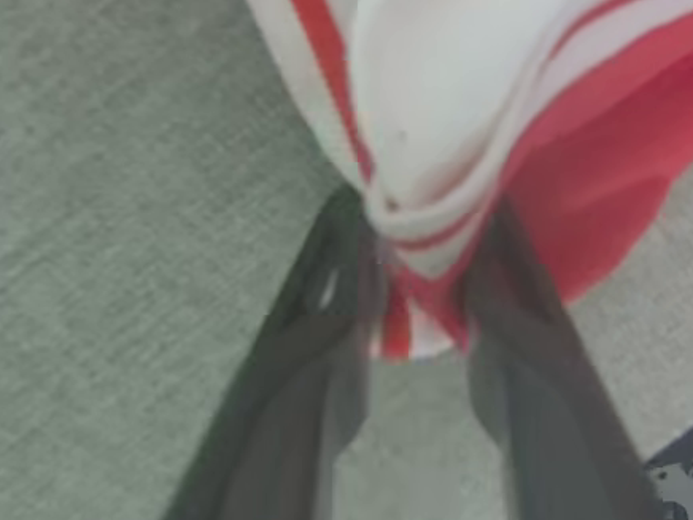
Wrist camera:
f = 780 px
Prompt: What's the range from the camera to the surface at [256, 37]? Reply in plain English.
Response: It's about 3.8 in away.

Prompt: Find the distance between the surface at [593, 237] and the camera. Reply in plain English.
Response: About 4.4 in.

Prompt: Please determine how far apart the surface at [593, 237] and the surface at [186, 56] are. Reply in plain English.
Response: Roughly 2.4 in in a straight line.

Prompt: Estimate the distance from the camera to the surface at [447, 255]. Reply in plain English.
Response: It's roughly 3.7 in from the lens.

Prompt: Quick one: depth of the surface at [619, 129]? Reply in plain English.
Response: About 4.0 in.

